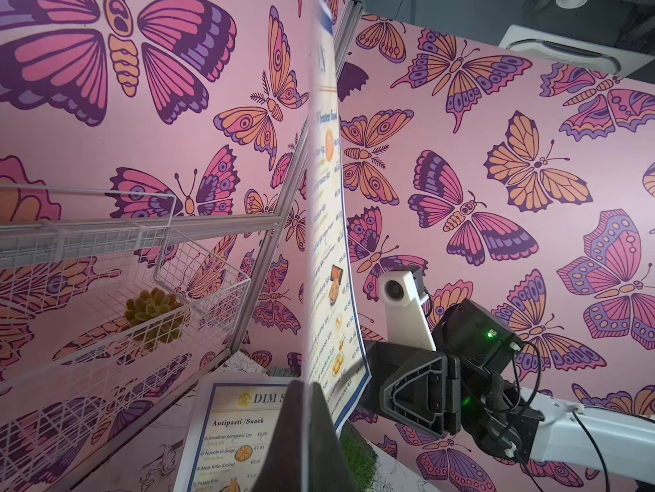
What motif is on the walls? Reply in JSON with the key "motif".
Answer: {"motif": "butterflies"}
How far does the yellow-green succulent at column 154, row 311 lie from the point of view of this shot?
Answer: That's 11.4 inches.
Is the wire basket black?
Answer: No, it's white.
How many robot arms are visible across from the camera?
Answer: One.
